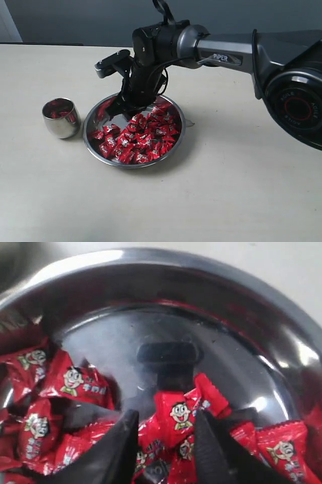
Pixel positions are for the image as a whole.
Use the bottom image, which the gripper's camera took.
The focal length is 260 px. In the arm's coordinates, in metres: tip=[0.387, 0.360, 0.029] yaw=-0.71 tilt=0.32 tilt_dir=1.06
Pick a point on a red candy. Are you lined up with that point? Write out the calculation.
Red candy: at (179, 412)
Spot straight below the gripper: (170, 413)
Offset right in the picture ≈ 0.004 m
Offset up in the picture ≈ 0.001 m
Picture right, in the arm's axes = (cos(yaw), sin(yaw)) = (cos(-0.71), sin(-0.71)) = (0.758, -0.652)
Picture up, in the arm's axes = (-sin(yaw), cos(yaw)) = (0.652, 0.758)
Move = offset right · picture right + offset up · picture up = 0.004 · (0.758, -0.652) + 0.001 · (0.652, 0.758) = (0.004, -0.002) m
Goal = tip + move = (0.387, 0.360) + (0.004, -0.002) = (0.391, 0.358) m
Length of the move = √(0.004² + (-0.002)²) = 0.004 m
Lined up (within 0.02 m)? 0.004 < 0.02, so yes
